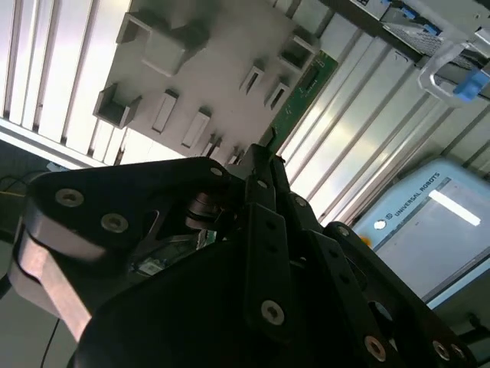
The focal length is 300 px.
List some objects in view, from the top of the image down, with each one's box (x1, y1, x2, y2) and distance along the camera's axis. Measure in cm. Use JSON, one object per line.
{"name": "gray metal fixture plate", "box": [106, 0, 318, 161], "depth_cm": 35.7}
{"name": "green circuit board", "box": [260, 51, 338, 153], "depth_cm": 16.0}

